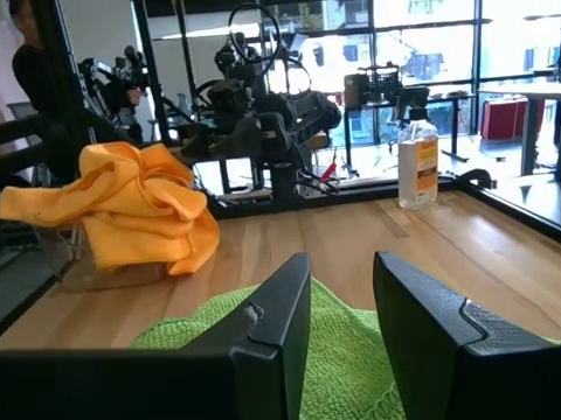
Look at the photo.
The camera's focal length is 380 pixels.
From where the picture was taken, pixel (x=511, y=40) is about 423.1 cm away.
The straight-line distance between pixel (x=97, y=223) and pixel (x=94, y=274) is 11.7 cm.
The distance from pixel (x=82, y=118) to pixel (x=511, y=40) is 502.4 cm.
Looking at pixel (x=435, y=56) and pixel (x=97, y=223), what sits nearer the lens is pixel (x=97, y=223).
Out of pixel (x=94, y=274) and pixel (x=113, y=42), closest to the camera is pixel (x=94, y=274).
The scene depth at pixel (x=82, y=118) is 72.8 cm.
In this image, the depth of pixel (x=455, y=349) is roughly 5.9 cm.
